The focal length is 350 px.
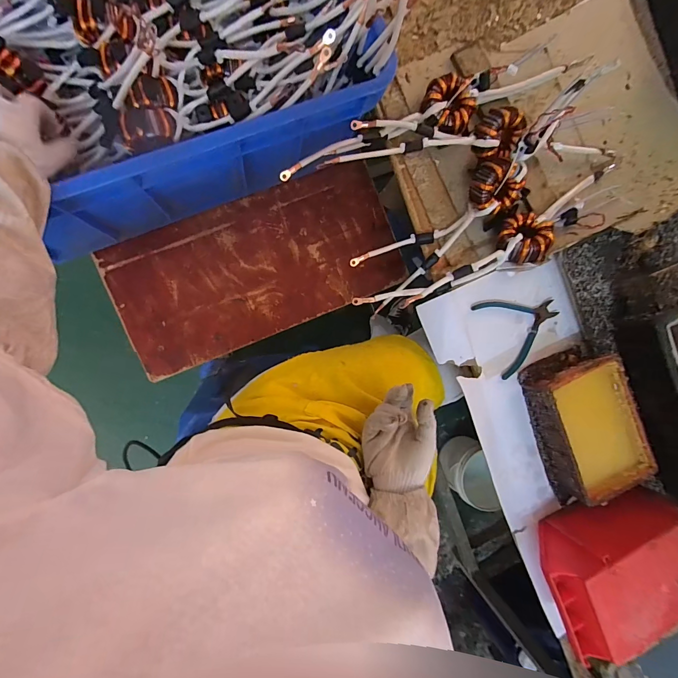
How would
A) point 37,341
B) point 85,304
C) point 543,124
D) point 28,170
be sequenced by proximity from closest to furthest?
point 37,341, point 28,170, point 543,124, point 85,304

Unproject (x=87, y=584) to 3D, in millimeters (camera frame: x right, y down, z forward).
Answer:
(-95, 93, 132)

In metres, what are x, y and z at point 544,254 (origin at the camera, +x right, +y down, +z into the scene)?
(0.319, -0.131, 0.546)

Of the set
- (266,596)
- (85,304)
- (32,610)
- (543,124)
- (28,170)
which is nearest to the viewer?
(32,610)

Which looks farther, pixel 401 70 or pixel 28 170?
pixel 401 70

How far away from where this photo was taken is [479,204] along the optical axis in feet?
1.793

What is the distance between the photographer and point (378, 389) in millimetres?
524

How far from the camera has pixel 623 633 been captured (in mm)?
483

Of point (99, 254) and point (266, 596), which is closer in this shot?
point (266, 596)

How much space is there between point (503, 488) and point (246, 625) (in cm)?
51.9

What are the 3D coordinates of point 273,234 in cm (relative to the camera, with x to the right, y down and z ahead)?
(-11.7, -18.7, 62.7)

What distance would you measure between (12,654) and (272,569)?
0.105 meters

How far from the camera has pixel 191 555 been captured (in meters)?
0.163

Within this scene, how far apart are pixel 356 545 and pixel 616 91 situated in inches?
33.33

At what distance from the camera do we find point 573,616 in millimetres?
518

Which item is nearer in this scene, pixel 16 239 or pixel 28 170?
pixel 16 239

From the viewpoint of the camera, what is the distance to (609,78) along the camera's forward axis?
23.86 inches

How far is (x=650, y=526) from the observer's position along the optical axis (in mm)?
488

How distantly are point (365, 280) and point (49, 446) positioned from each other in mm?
530

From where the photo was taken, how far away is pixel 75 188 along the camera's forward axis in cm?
40.1

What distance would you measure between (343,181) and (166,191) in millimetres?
302

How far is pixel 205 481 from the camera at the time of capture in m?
0.219

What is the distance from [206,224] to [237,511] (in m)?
0.544
